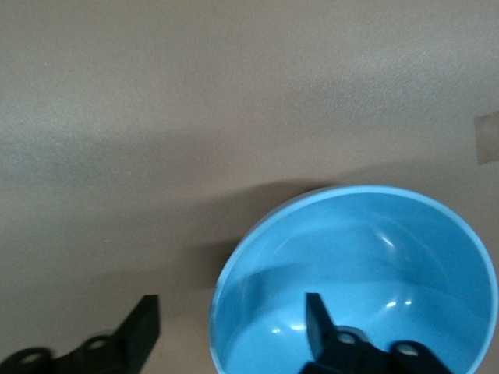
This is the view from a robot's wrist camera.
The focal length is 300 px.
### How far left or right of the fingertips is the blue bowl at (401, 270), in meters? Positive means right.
+0.101

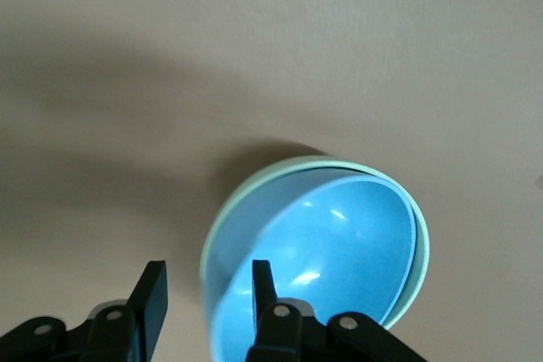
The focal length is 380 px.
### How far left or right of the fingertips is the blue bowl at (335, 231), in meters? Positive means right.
+0.078

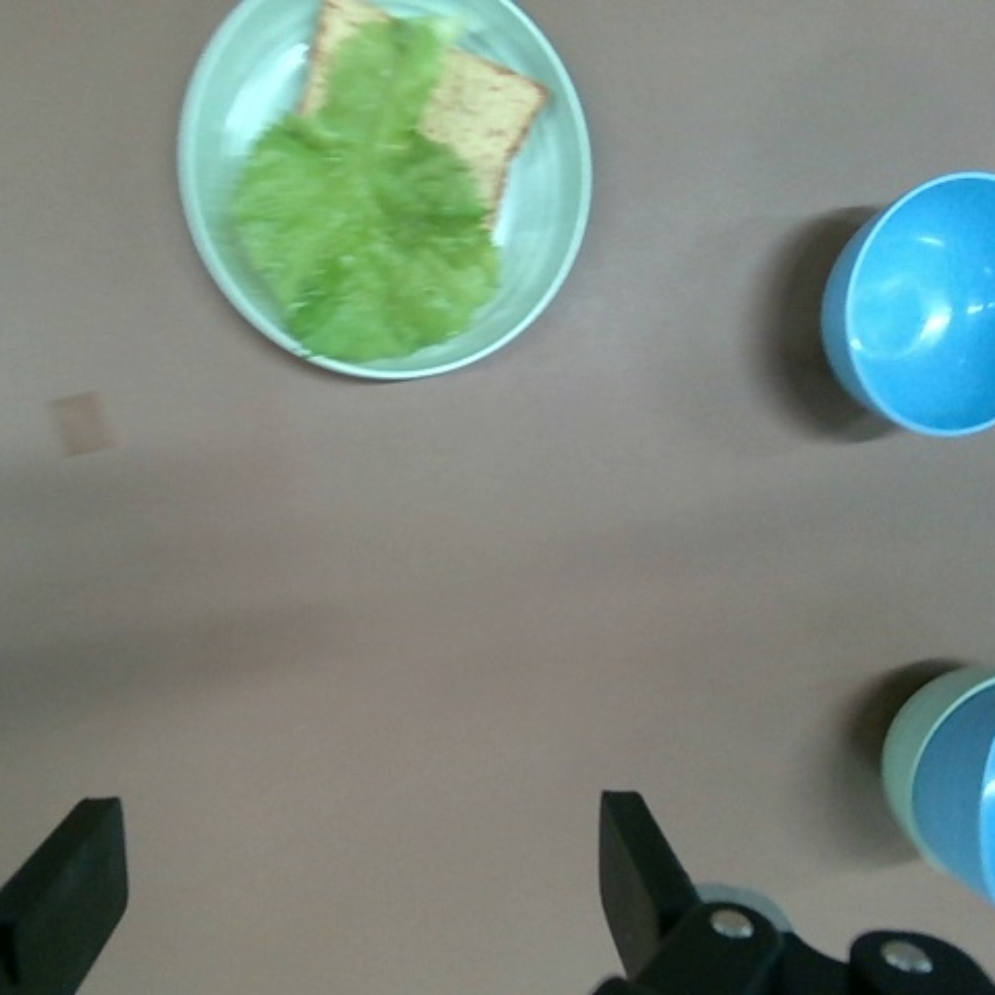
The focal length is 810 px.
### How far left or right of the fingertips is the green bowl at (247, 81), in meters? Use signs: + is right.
-0.072

